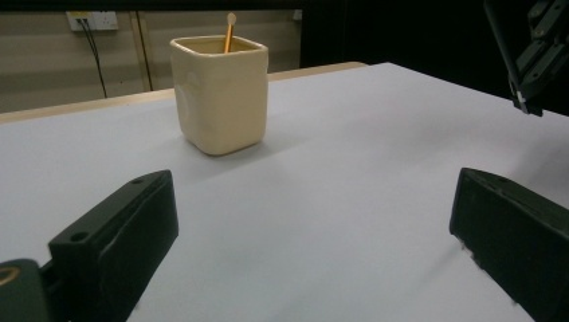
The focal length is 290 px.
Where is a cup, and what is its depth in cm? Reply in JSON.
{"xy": [220, 79], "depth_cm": 27.0}
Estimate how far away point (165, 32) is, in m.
1.377
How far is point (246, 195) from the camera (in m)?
0.272
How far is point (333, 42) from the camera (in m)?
1.508
